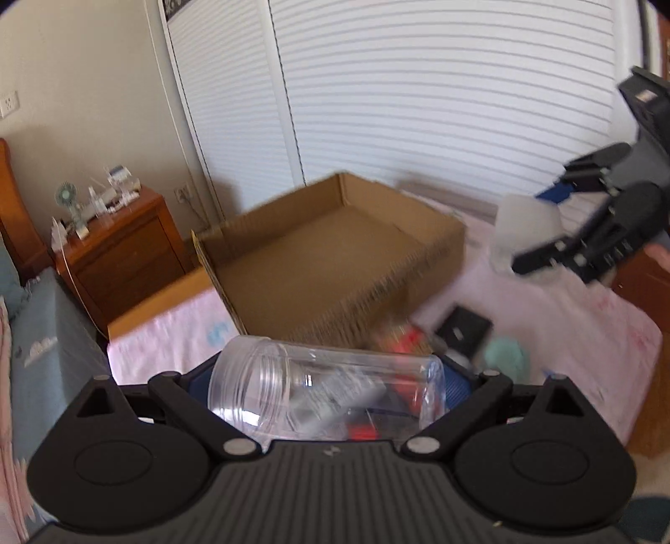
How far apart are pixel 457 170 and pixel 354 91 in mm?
280

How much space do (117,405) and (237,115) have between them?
1.105 m

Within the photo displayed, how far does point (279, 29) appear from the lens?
0.581 metres

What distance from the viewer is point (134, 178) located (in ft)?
3.604

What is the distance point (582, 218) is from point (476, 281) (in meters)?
0.299

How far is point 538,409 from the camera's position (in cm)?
6.5

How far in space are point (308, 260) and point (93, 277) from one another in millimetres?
898

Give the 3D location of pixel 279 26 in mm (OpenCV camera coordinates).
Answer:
(-126, -629, 572)

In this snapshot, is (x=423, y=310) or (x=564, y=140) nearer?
(x=423, y=310)

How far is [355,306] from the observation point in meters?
0.261

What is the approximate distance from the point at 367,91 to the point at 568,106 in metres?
0.404

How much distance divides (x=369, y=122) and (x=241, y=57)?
1.656 ft

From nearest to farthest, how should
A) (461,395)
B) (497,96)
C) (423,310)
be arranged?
1. (461,395)
2. (423,310)
3. (497,96)

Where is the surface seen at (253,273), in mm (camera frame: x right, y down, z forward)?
(-104, -10, 413)

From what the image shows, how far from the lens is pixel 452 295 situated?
343mm

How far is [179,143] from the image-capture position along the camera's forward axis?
1270 millimetres

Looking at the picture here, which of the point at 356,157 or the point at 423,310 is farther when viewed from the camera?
the point at 356,157

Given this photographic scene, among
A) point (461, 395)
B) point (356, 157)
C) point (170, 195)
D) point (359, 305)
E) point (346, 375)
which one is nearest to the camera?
point (461, 395)

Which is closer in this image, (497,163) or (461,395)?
(461,395)

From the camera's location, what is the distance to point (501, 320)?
0.305 m

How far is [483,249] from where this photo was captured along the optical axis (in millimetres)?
390

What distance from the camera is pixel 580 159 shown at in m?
0.207

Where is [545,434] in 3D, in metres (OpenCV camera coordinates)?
(0.051, 0.036, 0.054)
